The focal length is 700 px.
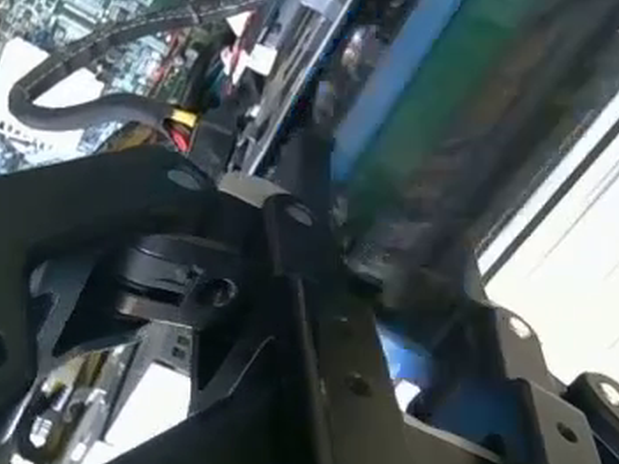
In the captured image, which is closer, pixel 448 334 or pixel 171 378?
pixel 448 334

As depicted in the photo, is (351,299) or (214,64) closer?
(351,299)

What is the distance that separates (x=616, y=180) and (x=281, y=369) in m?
0.326

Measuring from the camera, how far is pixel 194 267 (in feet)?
0.345

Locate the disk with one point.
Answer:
(489, 43)

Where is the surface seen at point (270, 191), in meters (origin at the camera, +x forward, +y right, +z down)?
(0.127, -0.007, -0.007)

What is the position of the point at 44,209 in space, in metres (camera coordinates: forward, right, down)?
(0.090, -0.033, -0.003)

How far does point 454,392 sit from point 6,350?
74mm

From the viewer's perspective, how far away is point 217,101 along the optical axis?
0.940ft

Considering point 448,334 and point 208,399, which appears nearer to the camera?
point 208,399

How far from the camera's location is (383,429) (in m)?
0.078

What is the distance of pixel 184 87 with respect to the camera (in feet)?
1.023

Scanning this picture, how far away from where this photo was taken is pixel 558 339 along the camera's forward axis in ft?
1.377

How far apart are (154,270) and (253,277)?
0.048ft

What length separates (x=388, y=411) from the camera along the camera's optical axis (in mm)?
81

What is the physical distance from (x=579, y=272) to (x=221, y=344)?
1.090 ft

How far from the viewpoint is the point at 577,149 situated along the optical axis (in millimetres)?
180

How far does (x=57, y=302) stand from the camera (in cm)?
9.4
